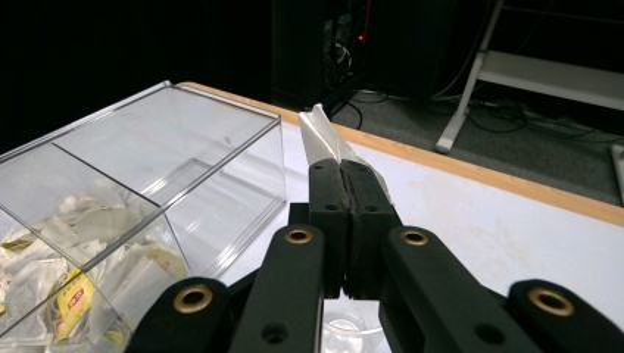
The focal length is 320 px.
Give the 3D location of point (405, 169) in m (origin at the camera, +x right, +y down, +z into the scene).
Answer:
(0.119, -0.008, 0.405)

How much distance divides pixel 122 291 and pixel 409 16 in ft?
5.73

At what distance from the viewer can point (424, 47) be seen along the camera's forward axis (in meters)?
1.57

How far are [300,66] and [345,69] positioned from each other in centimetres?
41.9

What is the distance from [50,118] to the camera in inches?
40.04

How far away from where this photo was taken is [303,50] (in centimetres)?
150.2

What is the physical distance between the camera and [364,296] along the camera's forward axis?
0.272 feet

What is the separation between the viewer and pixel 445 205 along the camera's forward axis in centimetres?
36.0

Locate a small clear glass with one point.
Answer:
(346, 327)

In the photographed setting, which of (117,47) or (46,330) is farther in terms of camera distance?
(117,47)

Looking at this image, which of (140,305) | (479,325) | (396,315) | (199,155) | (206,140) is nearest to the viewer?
(479,325)

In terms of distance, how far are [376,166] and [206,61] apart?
1233mm

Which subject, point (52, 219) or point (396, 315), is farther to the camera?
point (52, 219)

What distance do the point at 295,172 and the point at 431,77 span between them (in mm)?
1426

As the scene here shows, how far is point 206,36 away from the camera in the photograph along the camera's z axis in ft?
4.42

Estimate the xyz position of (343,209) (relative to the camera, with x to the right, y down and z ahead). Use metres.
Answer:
(0.008, 0.009, 0.083)

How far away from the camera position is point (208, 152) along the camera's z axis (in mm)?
396

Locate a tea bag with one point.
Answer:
(324, 136)

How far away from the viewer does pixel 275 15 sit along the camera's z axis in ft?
4.54
